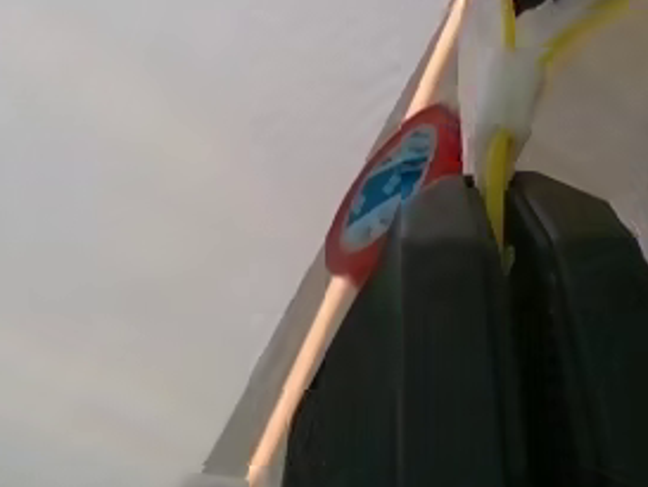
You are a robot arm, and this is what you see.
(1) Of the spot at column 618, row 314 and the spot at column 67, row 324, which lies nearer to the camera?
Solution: spot at column 618, row 314
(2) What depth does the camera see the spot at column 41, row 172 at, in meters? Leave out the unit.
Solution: 0.767
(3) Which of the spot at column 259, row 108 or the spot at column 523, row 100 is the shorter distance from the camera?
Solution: spot at column 523, row 100
